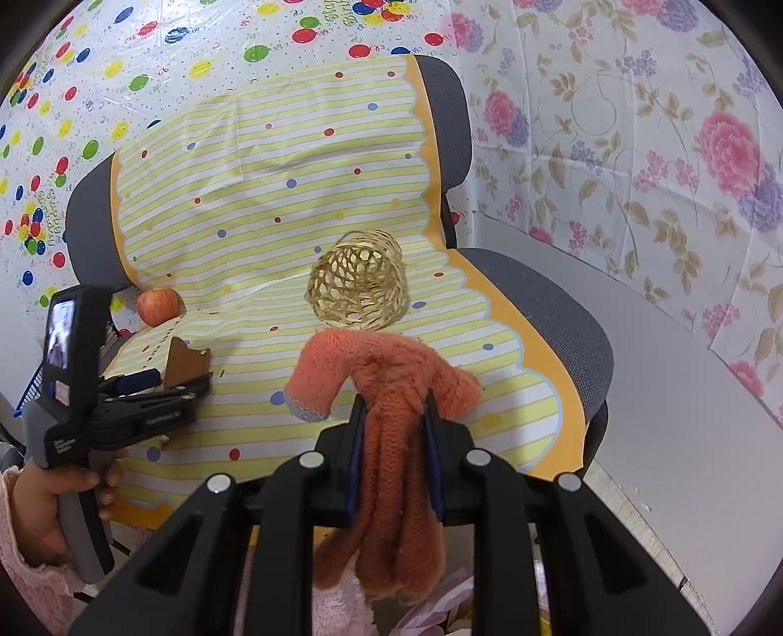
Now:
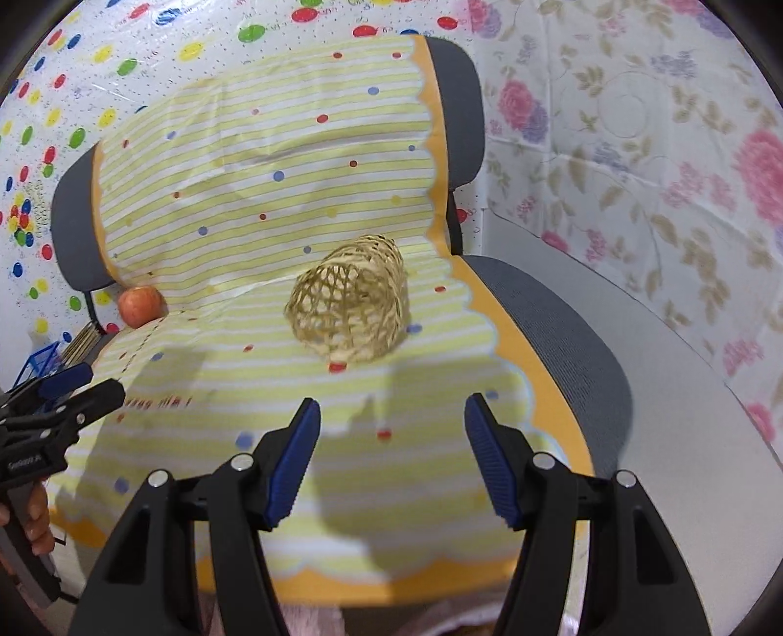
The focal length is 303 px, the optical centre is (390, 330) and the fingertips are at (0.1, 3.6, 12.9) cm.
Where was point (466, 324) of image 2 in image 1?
[462, 298]
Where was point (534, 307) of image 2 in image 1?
[522, 284]
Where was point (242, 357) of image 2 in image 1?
[268, 336]
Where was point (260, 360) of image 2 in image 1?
[285, 337]
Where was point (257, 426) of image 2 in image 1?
[288, 386]
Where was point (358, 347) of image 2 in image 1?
[371, 320]
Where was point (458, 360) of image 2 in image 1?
[457, 324]
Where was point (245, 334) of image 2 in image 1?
[268, 319]
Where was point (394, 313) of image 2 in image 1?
[399, 291]
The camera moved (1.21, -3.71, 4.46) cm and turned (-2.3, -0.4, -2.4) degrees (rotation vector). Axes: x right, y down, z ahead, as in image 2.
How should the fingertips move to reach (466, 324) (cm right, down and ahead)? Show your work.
Match in image 1: (462, 298)
Lens distortion: small
Without the rotation = (462, 298) rotated by (2.3, 0.4, 2.4) degrees = (466, 289)
Shift in y = 289 - 324 = -35 px
Pixels from centre = 289 - 330 = -41 px
Depth = (focal length * move down - pixels from centre * move ahead) / shift = (303 * (-3.71) - (-41) * 4.46) / (-35) = (-1124.13 - (-182.86)) / (-35) = -941.27 / (-35) = 26.9 cm
Right of the camera = (x - centre x) * depth / focal length = (466 - 390) * 26.9 / 303 = 6.7 cm
Down from the camera = (y - centre y) * depth / focal length = (324 - 330) * 26.9 / 303 = -0.5 cm
Offset = (right, down, depth) - fingertips = (6.7, -0.5, 26.9) - (0.1, 3.6, 12.9) = (6.6, -4.1, 14.0) cm
Between the fingers? no
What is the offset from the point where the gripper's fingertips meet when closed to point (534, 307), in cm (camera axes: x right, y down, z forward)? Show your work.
Match in image 1: (522, 284)
Lens distortion: too large to triangulate
Depth by eye: about 26.9 cm
Right of the camera: about 13.9 cm
Down from the camera: about -2.2 cm
Offset = (right, down, depth) - fingertips = (13.9, -2.2, 26.9) - (0.1, 3.6, 12.9) = (13.8, -5.8, 14.0) cm
Between the fingers? no
